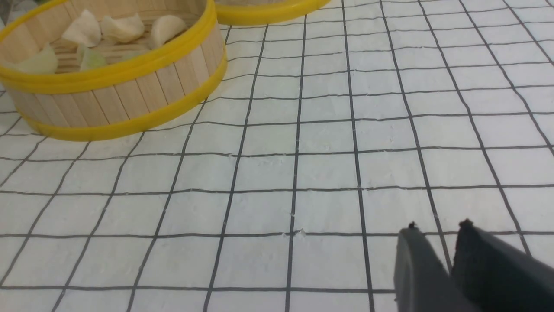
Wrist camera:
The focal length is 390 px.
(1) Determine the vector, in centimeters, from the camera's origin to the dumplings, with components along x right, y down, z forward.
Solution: (-18.2, -15.1, 44.0)
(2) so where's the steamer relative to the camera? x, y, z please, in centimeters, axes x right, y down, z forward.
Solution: (-14.3, -5.9, 35.3)
